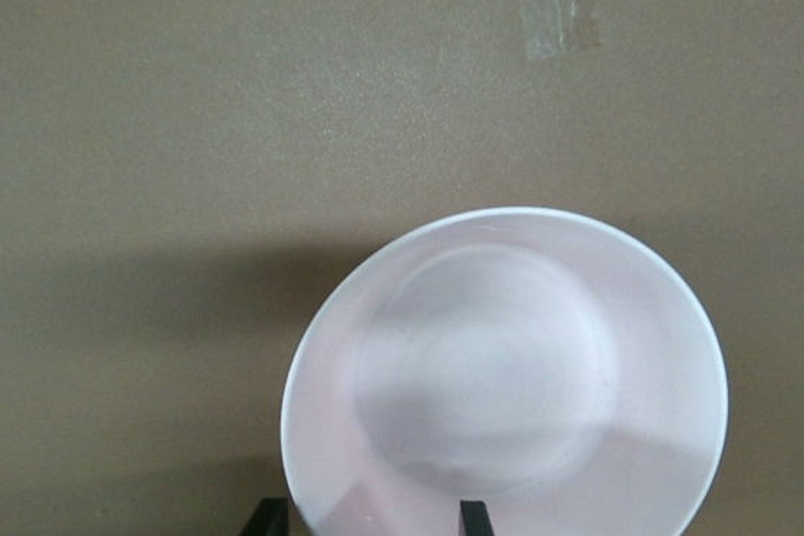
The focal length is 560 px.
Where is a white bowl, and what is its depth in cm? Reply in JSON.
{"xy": [512, 359], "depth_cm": 18.6}
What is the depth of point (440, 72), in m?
0.165
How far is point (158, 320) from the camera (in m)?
0.178
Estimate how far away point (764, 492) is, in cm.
20.6
